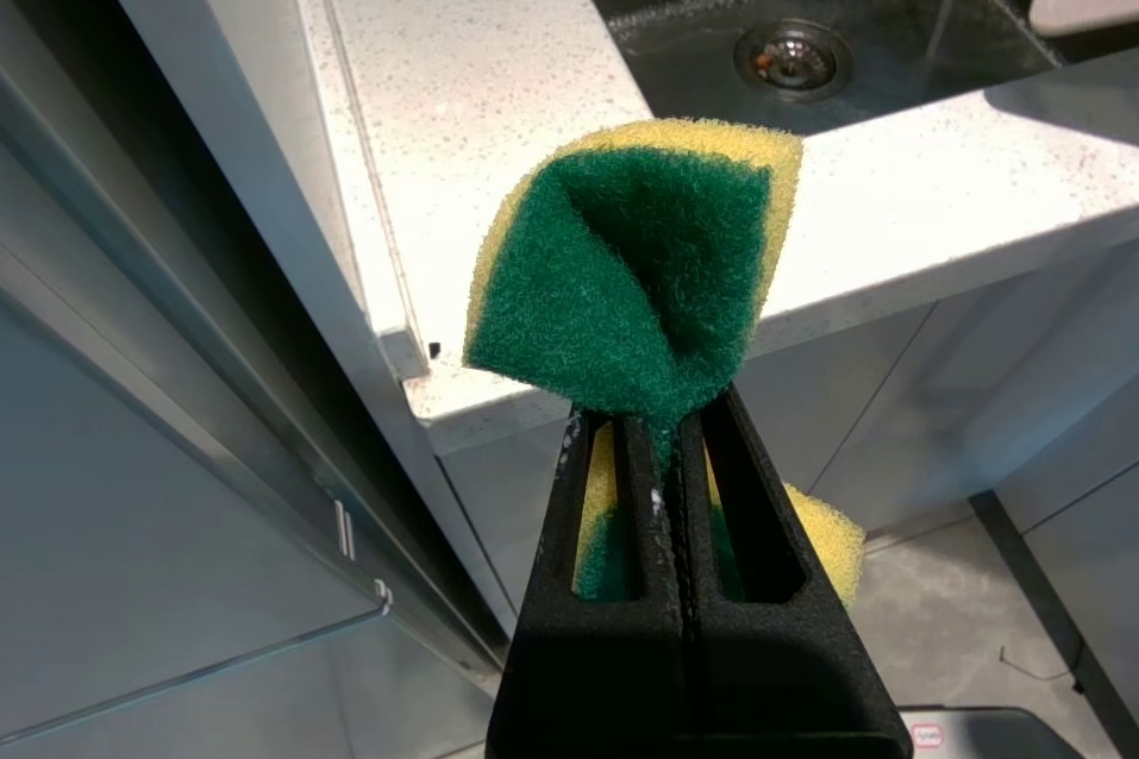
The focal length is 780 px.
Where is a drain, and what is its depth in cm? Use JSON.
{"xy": [792, 56], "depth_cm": 78.0}
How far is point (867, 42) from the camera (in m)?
0.79
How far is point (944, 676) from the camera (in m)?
1.11
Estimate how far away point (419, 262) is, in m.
0.38
